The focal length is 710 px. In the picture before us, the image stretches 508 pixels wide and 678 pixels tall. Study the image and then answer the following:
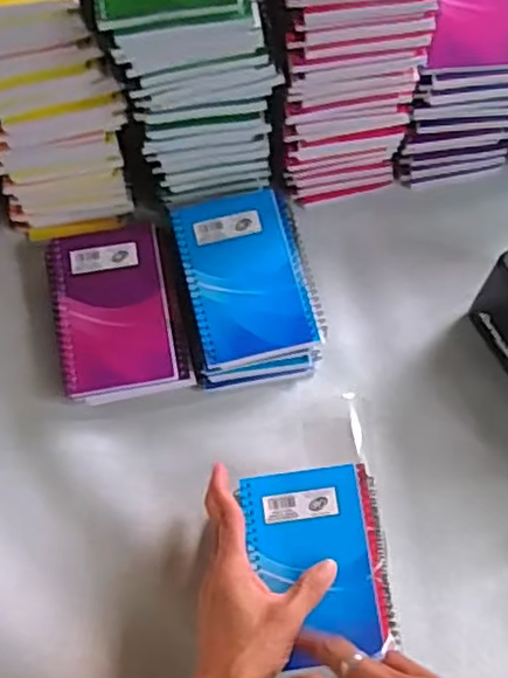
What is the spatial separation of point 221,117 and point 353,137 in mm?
107

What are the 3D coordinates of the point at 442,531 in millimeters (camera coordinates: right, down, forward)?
(143, 145, 519)

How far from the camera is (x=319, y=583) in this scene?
1.449 feet

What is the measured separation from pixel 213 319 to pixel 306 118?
0.158 metres

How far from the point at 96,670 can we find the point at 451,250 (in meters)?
0.441

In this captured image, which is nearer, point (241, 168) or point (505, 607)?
point (505, 607)

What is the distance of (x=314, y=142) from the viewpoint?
57.3 cm

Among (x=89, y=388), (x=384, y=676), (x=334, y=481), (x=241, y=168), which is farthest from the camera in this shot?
(x=241, y=168)

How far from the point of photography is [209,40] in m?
0.461

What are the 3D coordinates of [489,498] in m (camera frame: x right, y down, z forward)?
(0.183, 0.123, 0.533)

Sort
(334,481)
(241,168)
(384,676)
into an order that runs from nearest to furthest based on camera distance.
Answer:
(384,676), (334,481), (241,168)

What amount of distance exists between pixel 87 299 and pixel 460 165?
334 mm

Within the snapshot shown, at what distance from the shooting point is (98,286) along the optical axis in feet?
1.892

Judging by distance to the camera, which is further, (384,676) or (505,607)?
(505,607)

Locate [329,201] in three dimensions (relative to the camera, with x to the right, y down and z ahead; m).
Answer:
(0.066, -0.113, 0.638)

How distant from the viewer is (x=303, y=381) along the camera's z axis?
57.6cm

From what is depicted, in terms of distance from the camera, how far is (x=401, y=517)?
0.520 m

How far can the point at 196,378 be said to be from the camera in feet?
1.832

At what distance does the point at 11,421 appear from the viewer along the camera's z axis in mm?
562

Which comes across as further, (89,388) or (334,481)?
(89,388)

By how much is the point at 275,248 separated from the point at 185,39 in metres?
0.163

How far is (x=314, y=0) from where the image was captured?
45.8 centimetres

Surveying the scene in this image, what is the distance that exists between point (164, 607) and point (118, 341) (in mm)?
202
